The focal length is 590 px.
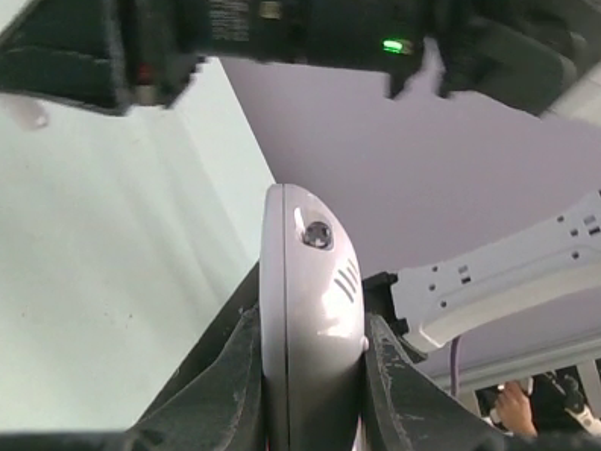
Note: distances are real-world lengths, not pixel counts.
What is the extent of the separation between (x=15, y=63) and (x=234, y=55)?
4.07 inches

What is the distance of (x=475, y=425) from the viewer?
80 millimetres

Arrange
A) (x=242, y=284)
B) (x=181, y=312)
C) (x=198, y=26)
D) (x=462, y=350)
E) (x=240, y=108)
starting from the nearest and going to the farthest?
(x=198, y=26) → (x=181, y=312) → (x=242, y=284) → (x=240, y=108) → (x=462, y=350)

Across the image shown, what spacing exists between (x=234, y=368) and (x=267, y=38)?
19.3cm

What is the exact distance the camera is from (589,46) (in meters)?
0.262

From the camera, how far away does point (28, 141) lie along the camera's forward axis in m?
0.387

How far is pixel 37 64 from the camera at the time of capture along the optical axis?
0.282m

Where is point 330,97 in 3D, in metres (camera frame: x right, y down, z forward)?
(0.040, -0.169, 0.790)

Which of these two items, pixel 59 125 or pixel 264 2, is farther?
pixel 59 125

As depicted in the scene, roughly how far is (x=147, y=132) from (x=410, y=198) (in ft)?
1.320

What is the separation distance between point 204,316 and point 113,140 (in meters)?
0.164

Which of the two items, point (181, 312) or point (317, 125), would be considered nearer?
point (181, 312)

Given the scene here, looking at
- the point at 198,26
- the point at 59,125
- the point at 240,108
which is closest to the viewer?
the point at 198,26

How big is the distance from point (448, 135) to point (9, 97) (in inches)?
22.63

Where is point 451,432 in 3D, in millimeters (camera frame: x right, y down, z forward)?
(20, 27, 76)

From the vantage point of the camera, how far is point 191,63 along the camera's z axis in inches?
11.33

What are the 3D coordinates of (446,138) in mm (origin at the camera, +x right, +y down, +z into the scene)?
(193, -114, 773)

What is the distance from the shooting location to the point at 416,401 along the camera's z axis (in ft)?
0.293

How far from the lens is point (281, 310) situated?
0.104 metres

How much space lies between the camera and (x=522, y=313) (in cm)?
82.1

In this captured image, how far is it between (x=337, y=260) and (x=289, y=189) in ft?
0.066

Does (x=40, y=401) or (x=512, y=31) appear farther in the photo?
(x=40, y=401)

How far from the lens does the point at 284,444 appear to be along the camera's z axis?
0.107 metres
